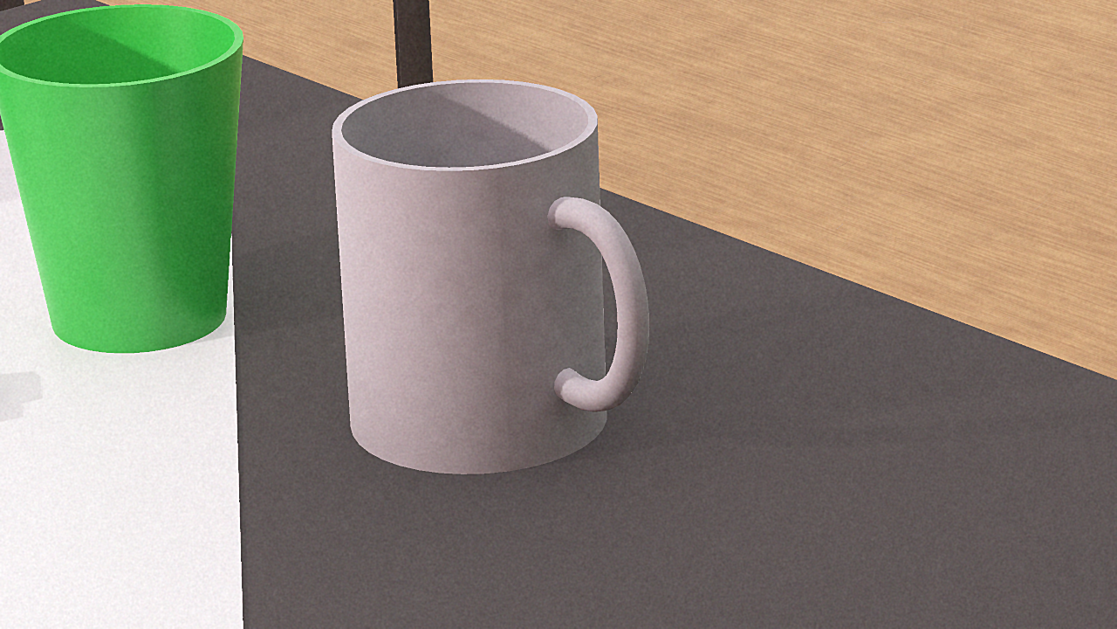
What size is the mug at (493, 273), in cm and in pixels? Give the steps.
True size ≈ 13.3 cm
Edge pixels: (481, 80), (506, 470)
Size in the image = √((506 - 481)² + (470 - 80)²) = 391 px
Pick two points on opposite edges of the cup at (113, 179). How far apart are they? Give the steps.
True size ≈ 7.5 cm
Edge pixels: (16, 179), (234, 179)
Size in the image = 234 - 16 = 218 px
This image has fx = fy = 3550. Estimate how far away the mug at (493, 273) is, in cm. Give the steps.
Depth = focal length × true size / size in the image = 3550 × 13.3 / 391 = 120.8 cm
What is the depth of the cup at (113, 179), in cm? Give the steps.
Depth = focal length × true size / size in the image = 3550 × 7.5 / 218 = 122.1 cm
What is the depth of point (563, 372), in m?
1.141
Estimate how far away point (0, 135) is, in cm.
145.2
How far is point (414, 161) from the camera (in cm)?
118.5
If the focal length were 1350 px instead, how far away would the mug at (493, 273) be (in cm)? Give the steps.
Depth = focal length × true size / size in the image = 1350 × 13.3 / 391 = 45.9 cm
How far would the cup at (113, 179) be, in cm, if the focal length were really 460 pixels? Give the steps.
Depth = focal length × true size / size in the image = 460 × 7.5 / 218 = 15.8 cm
